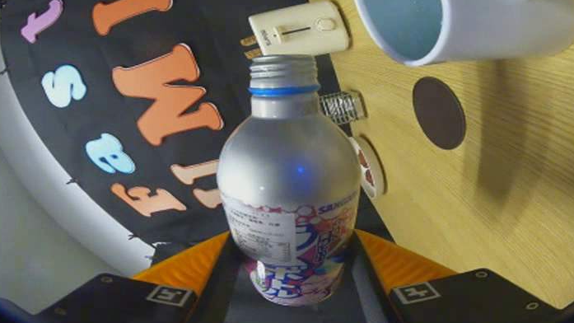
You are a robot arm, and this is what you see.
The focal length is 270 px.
the frosted silver bottle located at (287, 170) camera depth:
96 mm
estimated width of the frosted silver bottle located at (287, 170):
58 mm
